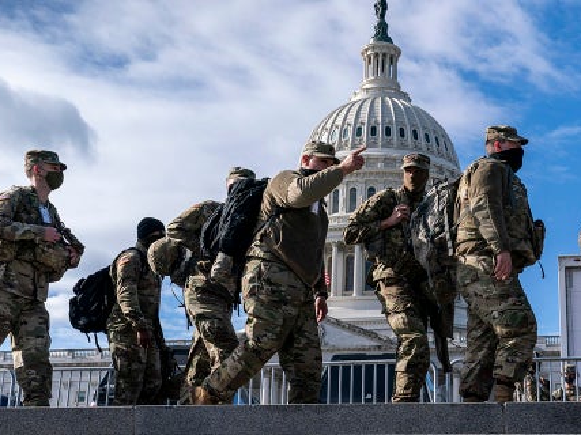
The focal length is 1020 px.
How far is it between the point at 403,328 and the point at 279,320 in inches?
56.0

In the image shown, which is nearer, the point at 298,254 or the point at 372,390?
the point at 298,254

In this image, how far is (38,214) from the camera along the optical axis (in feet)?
26.1

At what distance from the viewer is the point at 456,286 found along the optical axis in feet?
23.4

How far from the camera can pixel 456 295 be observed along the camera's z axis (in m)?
7.82

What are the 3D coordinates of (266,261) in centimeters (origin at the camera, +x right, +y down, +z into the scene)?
(-16, 29, 663)

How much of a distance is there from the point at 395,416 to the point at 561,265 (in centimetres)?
1546

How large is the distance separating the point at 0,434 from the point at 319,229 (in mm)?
2364

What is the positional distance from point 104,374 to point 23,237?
453 cm

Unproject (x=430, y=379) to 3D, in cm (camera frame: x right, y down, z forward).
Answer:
(153, 178, 1110)

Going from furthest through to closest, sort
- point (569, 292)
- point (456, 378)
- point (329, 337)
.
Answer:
point (329, 337) > point (569, 292) > point (456, 378)

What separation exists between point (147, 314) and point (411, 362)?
316 centimetres

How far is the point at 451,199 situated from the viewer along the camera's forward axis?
7.29 metres

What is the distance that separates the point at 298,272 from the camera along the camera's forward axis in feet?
21.7

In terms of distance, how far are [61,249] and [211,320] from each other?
1269mm

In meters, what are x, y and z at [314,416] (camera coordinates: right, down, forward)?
(0.13, 1.07, 5.47)

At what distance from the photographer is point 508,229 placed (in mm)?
6815

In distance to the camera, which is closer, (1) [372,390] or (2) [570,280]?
(1) [372,390]

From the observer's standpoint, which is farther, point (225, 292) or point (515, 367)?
point (225, 292)

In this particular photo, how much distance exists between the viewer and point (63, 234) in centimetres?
814

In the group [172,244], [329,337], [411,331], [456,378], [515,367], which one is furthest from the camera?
[329,337]

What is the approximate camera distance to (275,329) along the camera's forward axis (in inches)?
254

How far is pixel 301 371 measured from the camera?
22.5ft
